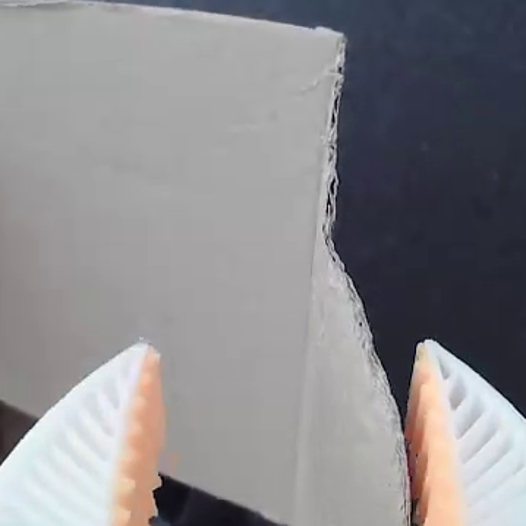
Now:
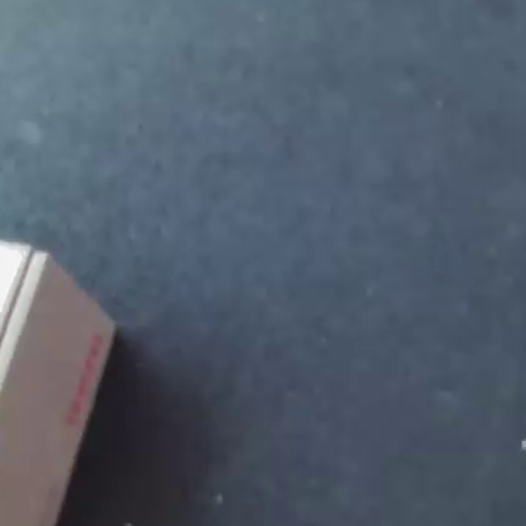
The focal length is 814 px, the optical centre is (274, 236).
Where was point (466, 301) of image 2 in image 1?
out of view
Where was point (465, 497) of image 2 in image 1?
out of view
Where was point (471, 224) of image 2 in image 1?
out of view
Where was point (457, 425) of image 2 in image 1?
out of view
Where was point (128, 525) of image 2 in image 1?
out of view
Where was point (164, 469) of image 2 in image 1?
out of view
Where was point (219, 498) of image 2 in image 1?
out of view
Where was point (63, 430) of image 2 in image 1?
out of view
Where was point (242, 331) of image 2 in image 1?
out of view
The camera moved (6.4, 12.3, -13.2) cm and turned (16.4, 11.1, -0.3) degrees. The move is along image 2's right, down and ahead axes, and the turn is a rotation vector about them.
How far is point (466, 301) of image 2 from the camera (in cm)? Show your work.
Same point in image 1: out of view, so can't triangulate
Depth by eye ≈ 36.3 cm
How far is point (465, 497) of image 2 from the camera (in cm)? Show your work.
Same point in image 1: out of view, so can't triangulate
Depth by eye ≈ 32.6 cm
